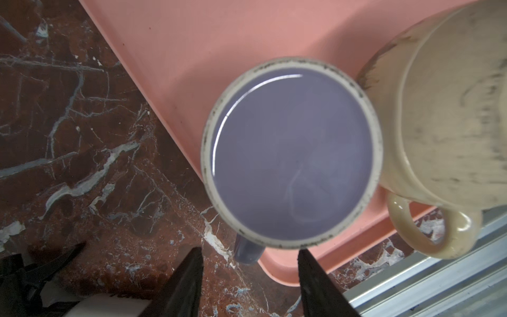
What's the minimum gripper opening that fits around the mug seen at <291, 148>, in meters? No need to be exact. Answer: Somewhere near 0.07 m.
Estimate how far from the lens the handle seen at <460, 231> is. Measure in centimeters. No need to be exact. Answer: Depth: 10 cm.
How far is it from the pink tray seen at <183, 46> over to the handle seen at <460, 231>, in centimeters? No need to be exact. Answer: Somewhere around 22 cm.
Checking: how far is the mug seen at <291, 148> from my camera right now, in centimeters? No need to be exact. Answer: 7 cm, roughly.
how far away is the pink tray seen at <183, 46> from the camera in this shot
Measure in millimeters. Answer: Approximately 149 mm.
